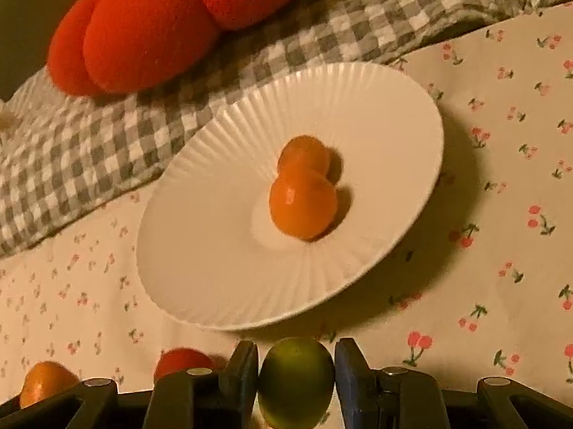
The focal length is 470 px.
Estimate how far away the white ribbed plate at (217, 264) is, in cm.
28.1
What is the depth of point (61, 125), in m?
0.480
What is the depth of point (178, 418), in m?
0.078
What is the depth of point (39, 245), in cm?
47.6
